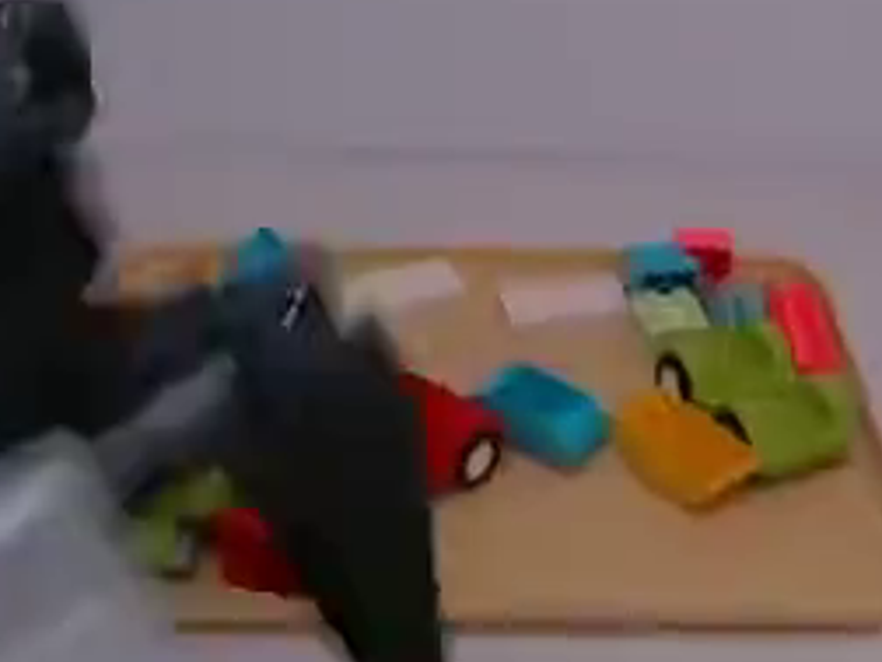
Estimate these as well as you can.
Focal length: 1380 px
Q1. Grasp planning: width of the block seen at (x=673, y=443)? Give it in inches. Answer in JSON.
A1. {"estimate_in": 1.6}

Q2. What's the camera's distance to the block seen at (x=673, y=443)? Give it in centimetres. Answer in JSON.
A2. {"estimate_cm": 59.6}

